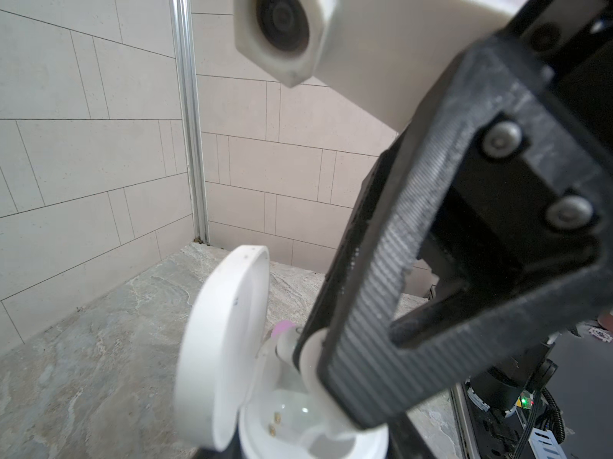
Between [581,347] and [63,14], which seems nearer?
[63,14]

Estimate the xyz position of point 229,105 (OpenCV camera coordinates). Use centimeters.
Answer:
(-20.8, -31.1, 71.2)

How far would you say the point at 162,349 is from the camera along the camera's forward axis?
46.5cm

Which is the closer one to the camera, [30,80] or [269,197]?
[30,80]

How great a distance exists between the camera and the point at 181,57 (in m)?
0.68

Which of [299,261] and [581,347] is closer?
[581,347]

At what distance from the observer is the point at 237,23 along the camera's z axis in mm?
89

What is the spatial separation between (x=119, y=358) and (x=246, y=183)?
49.6 centimetres

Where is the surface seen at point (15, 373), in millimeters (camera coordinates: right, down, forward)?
(-452, 209, 403)

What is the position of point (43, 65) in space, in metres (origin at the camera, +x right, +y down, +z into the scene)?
(-0.430, -0.253, 0.446)

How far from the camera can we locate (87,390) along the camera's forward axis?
0.38 m

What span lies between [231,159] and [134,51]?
0.29 metres

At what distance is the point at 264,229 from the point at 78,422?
22.04 inches

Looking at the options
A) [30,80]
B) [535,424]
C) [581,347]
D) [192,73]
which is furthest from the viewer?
[192,73]

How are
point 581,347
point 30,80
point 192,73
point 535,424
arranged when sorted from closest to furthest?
point 535,424 < point 30,80 < point 581,347 < point 192,73

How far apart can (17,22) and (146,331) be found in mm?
499

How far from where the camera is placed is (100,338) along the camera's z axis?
18.75 inches

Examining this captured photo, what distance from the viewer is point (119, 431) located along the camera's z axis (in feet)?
1.10

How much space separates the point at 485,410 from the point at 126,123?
0.86 m

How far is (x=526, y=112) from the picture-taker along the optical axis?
5.0 centimetres

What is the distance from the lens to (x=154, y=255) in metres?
0.73

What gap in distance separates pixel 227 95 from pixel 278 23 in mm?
708

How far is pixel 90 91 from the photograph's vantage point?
51.7cm
